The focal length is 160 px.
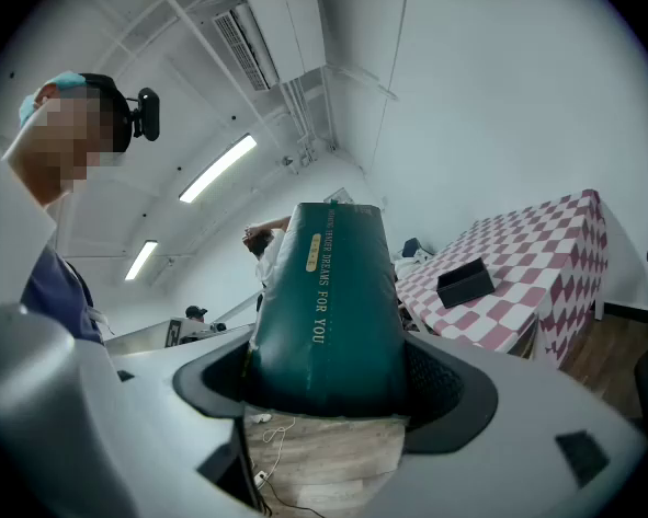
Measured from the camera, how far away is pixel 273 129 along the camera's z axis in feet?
6.38

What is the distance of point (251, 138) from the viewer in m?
1.48

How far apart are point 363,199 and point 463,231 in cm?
180.2

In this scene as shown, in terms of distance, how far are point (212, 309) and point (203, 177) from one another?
2798mm

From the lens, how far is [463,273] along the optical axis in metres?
0.57

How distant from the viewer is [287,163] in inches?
88.17

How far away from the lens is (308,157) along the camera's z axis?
2.63 metres

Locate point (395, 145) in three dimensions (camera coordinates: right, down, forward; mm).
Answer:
(772, -1232, 1479)

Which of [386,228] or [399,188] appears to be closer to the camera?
[399,188]

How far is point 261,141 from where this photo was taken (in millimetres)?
1991

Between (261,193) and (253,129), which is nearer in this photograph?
(253,129)

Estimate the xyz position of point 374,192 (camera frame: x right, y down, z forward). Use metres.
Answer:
(0.904, -1.196, 2.752)

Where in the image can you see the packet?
(329, 300)

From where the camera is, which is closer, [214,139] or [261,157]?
[214,139]

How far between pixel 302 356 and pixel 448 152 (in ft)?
5.21

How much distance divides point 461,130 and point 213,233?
152.99 inches

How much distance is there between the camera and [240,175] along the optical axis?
7.732 ft

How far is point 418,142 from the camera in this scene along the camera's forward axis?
3.857 feet
